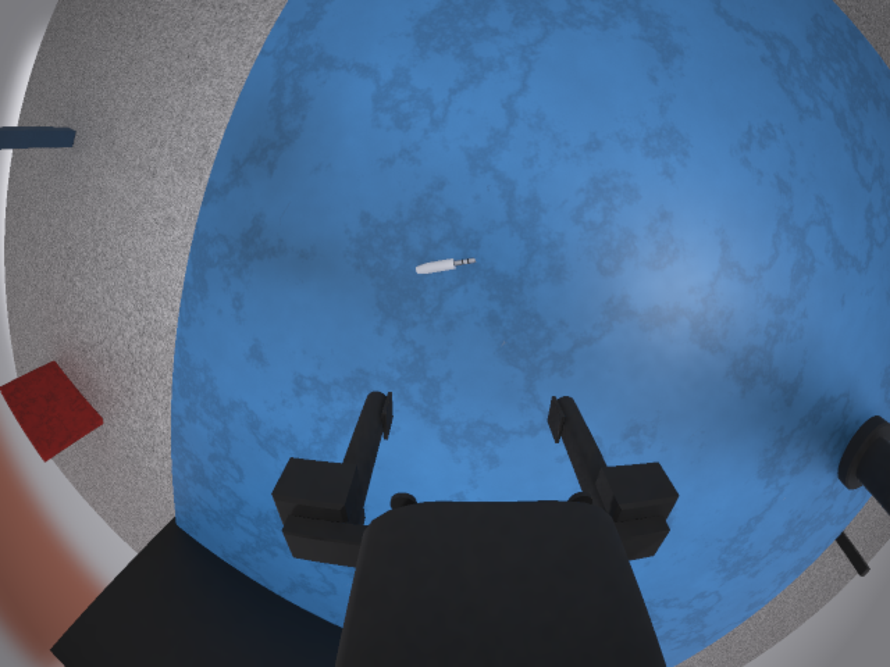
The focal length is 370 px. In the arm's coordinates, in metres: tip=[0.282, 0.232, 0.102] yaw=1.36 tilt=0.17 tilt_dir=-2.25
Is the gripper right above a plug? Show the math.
Plug: pixel (442, 266)
Spot straight below the gripper: (489, 319)
Error right in the picture ≈ -0.031 m
Error up in the picture ≈ 0.034 m
Picture right, in the arm's axes = (cos(yaw), sin(yaw)) = (cos(1.36), sin(1.36)) = (0.209, 0.978)
Picture up, in the arm's axes = (-sin(yaw), cos(yaw)) = (-0.978, 0.209)
Move = error right × picture right + error up × picture up = -0.031 × (0.209, 0.978) + 0.034 × (-0.978, 0.209) = (-0.040, -0.023) m
Goal = tip + move = (0.282, 0.232) + (-0.040, -0.023) = (0.242, 0.209) m
Length of the move = √((-0.040)² + (-0.023)²) = 0.046 m
Lined up (within 0.02 m)? 0.046 ≥ 0.02, so no
